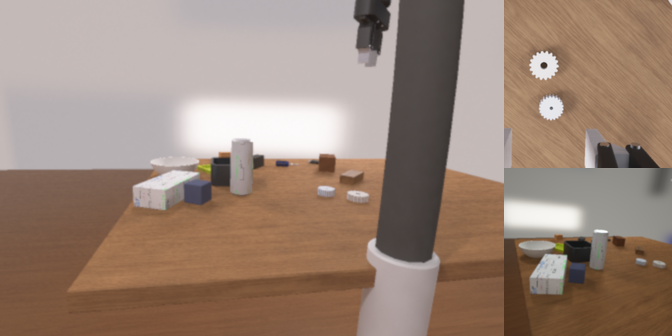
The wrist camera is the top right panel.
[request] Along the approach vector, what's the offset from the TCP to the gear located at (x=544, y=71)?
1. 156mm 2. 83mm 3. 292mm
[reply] 3
